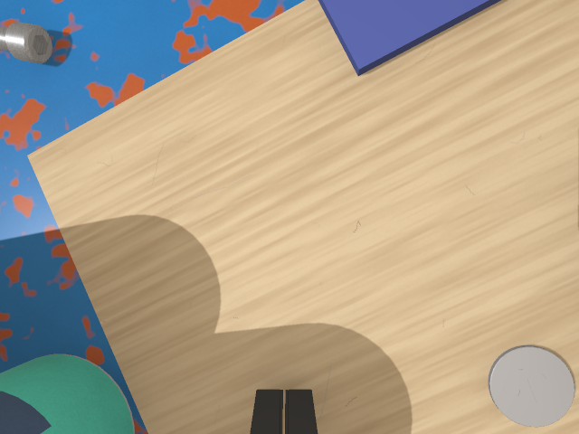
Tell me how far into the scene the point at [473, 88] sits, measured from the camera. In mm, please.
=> 124 mm.
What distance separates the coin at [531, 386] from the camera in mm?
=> 117 mm.
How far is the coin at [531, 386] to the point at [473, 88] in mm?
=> 92 mm.
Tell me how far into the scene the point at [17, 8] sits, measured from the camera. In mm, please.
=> 145 mm.
